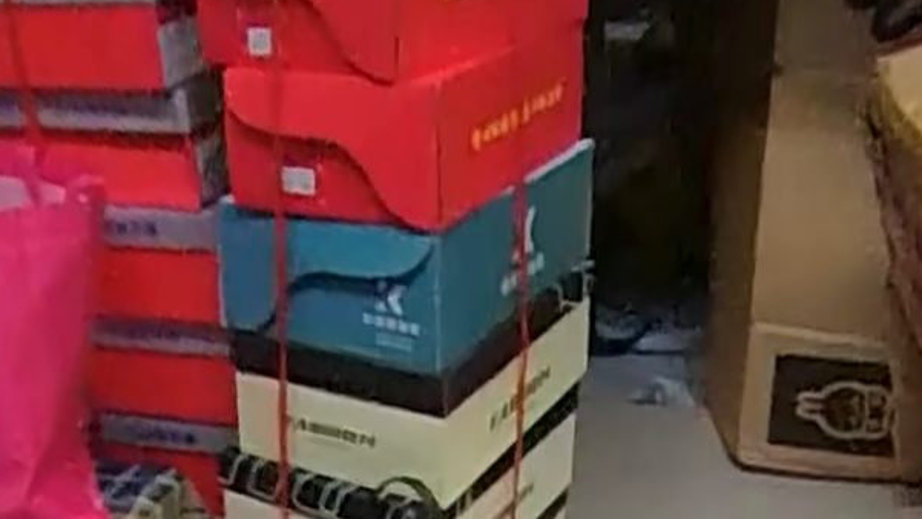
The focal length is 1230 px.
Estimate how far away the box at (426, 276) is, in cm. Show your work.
Edge pixels: (222, 308), (589, 244)
True span ≈ 33.3 cm
Span in pixels = √((589 − 222)² + (308 − 244)²) = 373 px
Depth = focal length × true span / span in pixels = 1230 × 33.3 / 373 = 109.8 cm
